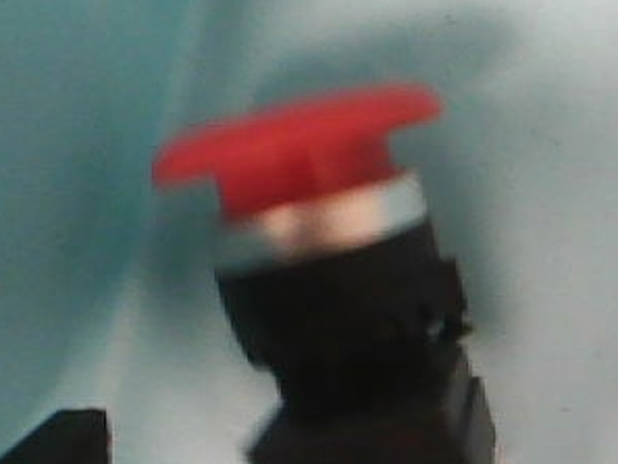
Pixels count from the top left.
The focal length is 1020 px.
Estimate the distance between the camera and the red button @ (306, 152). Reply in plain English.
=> 5.2 inches or so.
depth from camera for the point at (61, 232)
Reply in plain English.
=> Its depth is about 6.0 inches.
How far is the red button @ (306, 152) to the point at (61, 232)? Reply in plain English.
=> approx 1.7 inches
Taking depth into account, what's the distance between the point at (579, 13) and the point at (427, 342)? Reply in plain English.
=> Around 2.7 inches, point to point.
